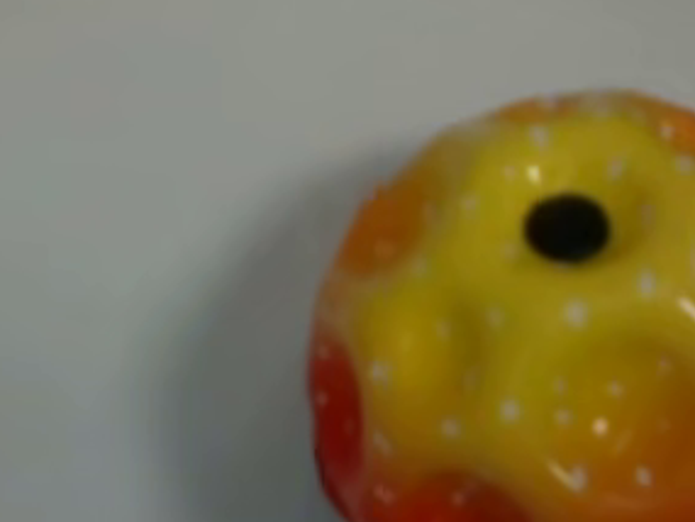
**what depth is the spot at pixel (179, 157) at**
approx. 0.208m

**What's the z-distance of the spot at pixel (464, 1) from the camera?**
approx. 0.208m

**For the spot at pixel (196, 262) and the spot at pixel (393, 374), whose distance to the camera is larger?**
the spot at pixel (196, 262)

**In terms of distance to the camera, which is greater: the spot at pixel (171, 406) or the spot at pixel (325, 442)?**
the spot at pixel (171, 406)

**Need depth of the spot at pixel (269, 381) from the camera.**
approx. 0.208m

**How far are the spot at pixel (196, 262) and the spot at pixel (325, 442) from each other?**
approx. 0.044m

